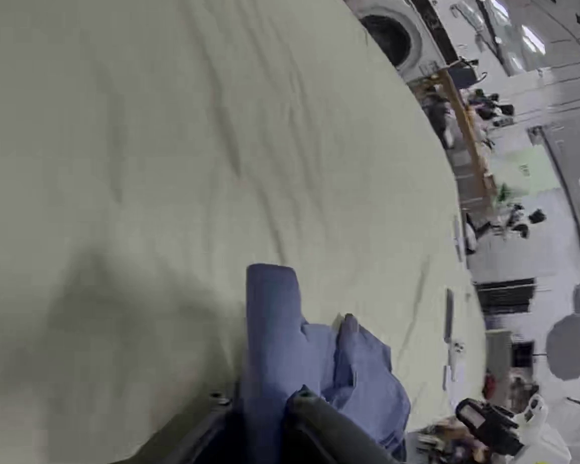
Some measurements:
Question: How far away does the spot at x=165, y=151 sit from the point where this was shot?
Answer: 20.6 cm.

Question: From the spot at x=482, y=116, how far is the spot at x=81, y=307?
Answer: 515.7 cm.

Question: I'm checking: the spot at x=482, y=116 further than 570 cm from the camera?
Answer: No.

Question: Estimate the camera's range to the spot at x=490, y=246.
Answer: 420.8 cm.

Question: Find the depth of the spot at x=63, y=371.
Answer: 12.2 cm.

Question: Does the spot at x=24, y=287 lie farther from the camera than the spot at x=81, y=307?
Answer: No.

